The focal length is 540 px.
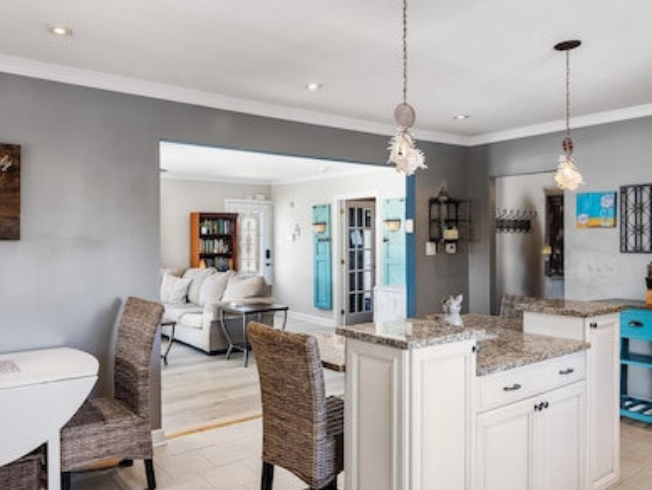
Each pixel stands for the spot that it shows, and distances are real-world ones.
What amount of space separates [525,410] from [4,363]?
95.8 inches

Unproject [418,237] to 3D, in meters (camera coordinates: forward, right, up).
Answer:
(5.30, 0.84, 0.07)

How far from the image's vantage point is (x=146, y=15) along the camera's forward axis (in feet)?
7.87

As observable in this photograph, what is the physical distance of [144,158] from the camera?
3376 millimetres

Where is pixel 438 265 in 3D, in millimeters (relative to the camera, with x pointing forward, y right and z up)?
(5443, 1046, -199)

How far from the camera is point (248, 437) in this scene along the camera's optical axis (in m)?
3.70

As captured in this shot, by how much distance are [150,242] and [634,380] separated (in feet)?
12.9

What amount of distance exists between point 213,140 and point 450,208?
106 inches

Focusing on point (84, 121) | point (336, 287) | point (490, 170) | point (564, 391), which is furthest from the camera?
point (336, 287)

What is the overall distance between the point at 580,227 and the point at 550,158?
65 centimetres

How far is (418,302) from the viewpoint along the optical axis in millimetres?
5275

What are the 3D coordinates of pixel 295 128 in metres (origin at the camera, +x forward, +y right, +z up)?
(4.26, -0.25, 0.91)

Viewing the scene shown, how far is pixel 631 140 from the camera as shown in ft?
15.2

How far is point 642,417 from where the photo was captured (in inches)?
168

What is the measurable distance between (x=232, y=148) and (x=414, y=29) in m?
1.64

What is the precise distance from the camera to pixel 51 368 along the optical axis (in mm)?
2512

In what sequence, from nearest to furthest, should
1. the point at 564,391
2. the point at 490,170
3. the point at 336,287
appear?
the point at 564,391
the point at 490,170
the point at 336,287

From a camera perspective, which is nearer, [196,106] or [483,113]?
[196,106]

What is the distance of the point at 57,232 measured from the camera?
302 centimetres

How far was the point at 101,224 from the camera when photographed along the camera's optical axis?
125 inches

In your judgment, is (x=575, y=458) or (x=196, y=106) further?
(x=196, y=106)

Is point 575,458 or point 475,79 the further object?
point 475,79

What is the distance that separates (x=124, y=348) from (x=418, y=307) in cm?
303
